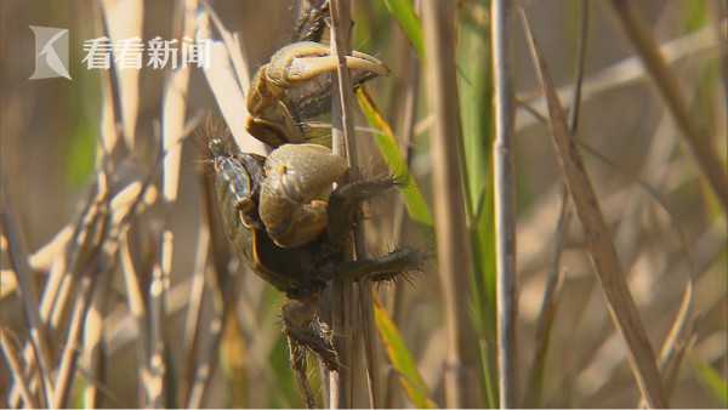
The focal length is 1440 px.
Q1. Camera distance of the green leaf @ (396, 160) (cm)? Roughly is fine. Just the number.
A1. 26

